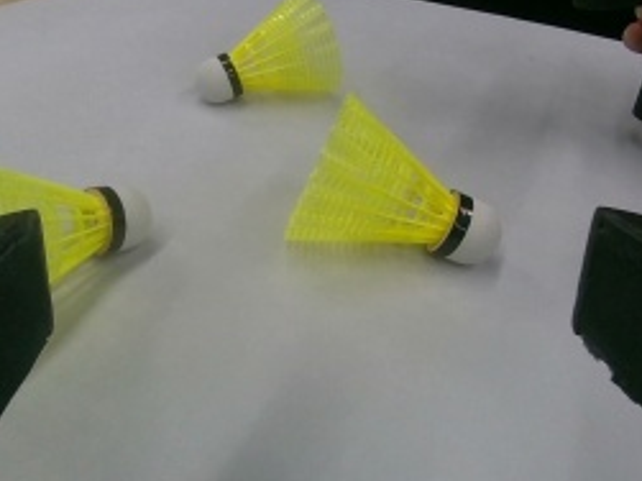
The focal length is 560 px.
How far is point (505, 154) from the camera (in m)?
0.301
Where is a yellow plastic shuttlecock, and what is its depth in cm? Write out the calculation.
Pixel: (374, 200)
Edge pixels: (317, 166), (496, 249)
Span in pixels = √((496 − 317)² + (249 − 166)²) = 197 px
Actual span ≈ 7.7 cm
Depth = focal length × actual span / span in pixels = 560 × 7.7 / 197 = 21.9 cm
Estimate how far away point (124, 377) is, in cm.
17.9
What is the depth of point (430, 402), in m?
0.176
